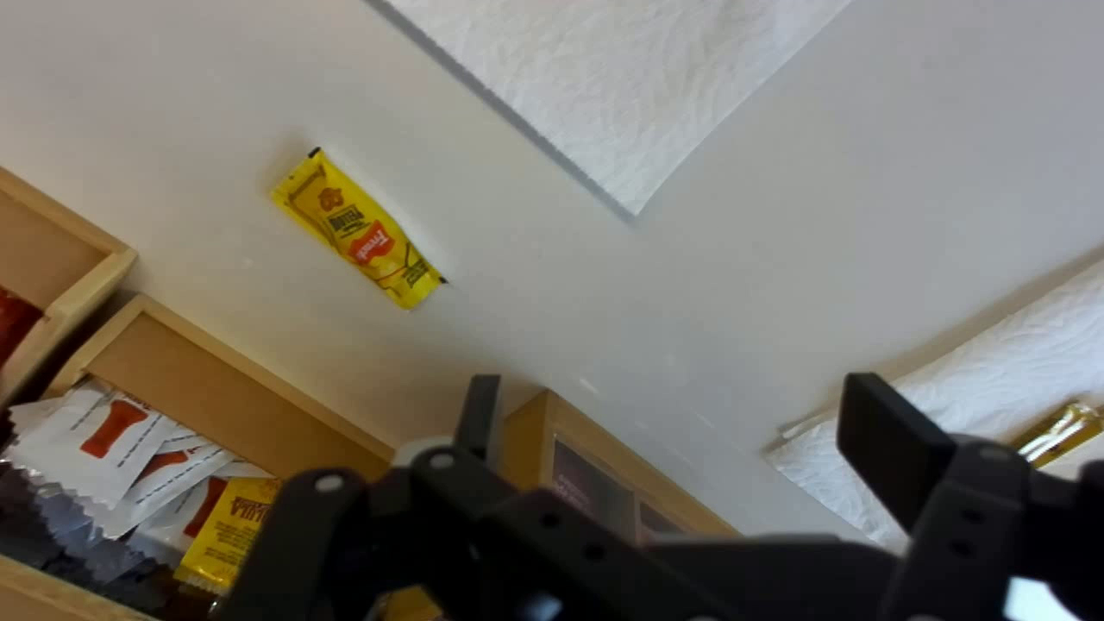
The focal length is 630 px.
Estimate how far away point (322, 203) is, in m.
0.267
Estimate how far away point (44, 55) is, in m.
0.245
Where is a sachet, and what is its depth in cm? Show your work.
Position in the image: (359, 228)
Opposite edges: (293, 170), (424, 299)
Size in the image = √((424 − 293)² + (299 − 170)²) = 184 px
Physical size ≈ 7.8 cm
Depth = focal length × physical size / size in the image = 630 × 7.8 / 184 = 26.7 cm
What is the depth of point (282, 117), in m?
0.253
